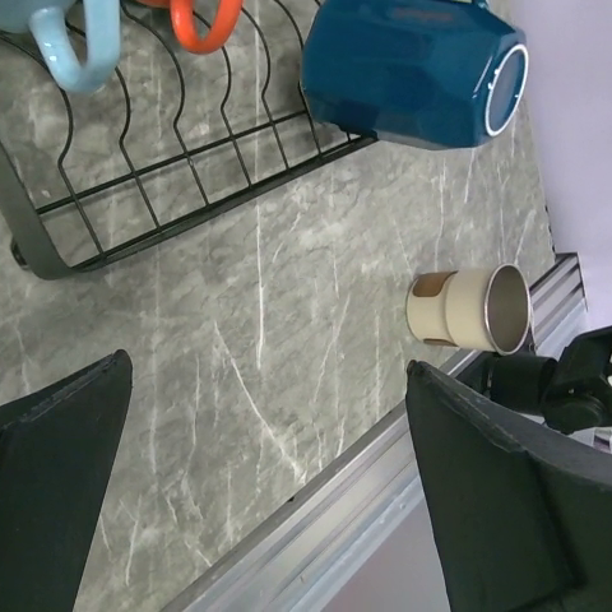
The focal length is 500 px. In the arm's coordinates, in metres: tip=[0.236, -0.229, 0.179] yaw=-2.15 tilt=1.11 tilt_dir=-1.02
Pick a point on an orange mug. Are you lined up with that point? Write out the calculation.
Orange mug: pixel (226, 26)
Where the gripper would land, going straight down: (83, 354)
Error right in the image ≈ 0.036 m
Error up in the image ≈ 0.164 m
Image right, in the arm's axes = (cos(yaw), sin(yaw)) = (cos(-2.15), sin(-2.15)) = (-0.547, -0.837)
Image up, in the arm's axes = (-sin(yaw), cos(yaw)) = (0.837, -0.547)
Move = error right × image right + error up × image up = 0.036 × (-0.547, -0.837) + 0.164 × (0.837, -0.547) = (0.118, -0.120) m
Goal = tip + move = (0.236, -0.229) + (0.118, -0.120) = (0.354, -0.349) m
Distance to move = √(0.118² + (-0.120)²) = 0.168 m
Lined up (within 0.02 m)? 0.168 ≥ 0.02, so no
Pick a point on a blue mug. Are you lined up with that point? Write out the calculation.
Blue mug: pixel (421, 73)
Where the gripper would land, going straight down: (83, 354)
Error right in the image ≈ 0.124 m
Error up in the image ≈ 0.150 m
Image right, in the arm's axes = (cos(yaw), sin(yaw)) = (cos(-2.15), sin(-2.15)) = (-0.547, -0.837)
Image up, in the arm's axes = (-sin(yaw), cos(yaw)) = (0.837, -0.547)
Move = error right × image right + error up × image up = 0.124 × (-0.547, -0.837) + 0.150 × (0.837, -0.547) = (0.058, -0.186) m
Goal = tip + move = (0.236, -0.229) + (0.058, -0.186) = (0.294, -0.415) m
Distance to move = √(0.058² + (-0.186)²) = 0.195 m
Lined up (within 0.02 m)? 0.195 ≥ 0.02, so no
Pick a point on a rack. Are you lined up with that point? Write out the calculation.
Rack: pixel (103, 175)
Where the gripper would land, going straight down: (83, 354)
Error right in the image ≈ 0.006 m
Error up in the image ≈ 0.102 m
Image right, in the arm's axes = (cos(yaw), sin(yaw)) = (cos(-2.15), sin(-2.15)) = (-0.547, -0.837)
Image up, in the arm's axes = (-sin(yaw), cos(yaw)) = (0.837, -0.547)
Move = error right × image right + error up × image up = 0.006 × (-0.547, -0.837) + 0.102 × (0.837, -0.547) = (0.082, -0.061) m
Goal = tip + move = (0.236, -0.229) + (0.082, -0.061) = (0.318, -0.290) m
Distance to move = √(0.082² + (-0.061)²) = 0.102 m
Lined up (within 0.02 m)? 0.102 ≥ 0.02, so no
